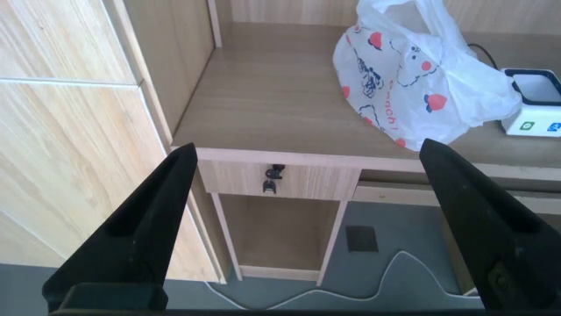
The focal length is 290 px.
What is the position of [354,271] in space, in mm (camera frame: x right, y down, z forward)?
(255, 354, 992)

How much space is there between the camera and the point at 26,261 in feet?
2.892

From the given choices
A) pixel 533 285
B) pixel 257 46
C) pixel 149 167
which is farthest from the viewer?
pixel 257 46

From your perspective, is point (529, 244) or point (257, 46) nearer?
point (529, 244)

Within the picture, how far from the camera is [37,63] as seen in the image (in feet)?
1.177

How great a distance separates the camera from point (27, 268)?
0.988 m

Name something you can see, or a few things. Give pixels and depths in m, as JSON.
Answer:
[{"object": "bag", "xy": [421, 75], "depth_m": 0.358}, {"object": "drawer handle", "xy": [273, 175], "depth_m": 0.491}]

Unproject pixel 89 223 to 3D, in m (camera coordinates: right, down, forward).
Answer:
(-0.442, 0.126, 0.666)

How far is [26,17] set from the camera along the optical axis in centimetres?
31.7

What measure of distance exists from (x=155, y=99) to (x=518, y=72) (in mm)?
606

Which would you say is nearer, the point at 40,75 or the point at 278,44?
the point at 40,75

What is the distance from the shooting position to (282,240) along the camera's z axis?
94.6 centimetres

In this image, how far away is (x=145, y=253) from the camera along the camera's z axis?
85 millimetres

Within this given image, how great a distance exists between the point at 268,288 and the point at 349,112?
0.689 meters

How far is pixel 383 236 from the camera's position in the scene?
1.064 m

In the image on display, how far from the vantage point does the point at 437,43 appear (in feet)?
1.108

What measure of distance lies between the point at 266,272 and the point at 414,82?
74.9cm

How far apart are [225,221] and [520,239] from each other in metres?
0.642
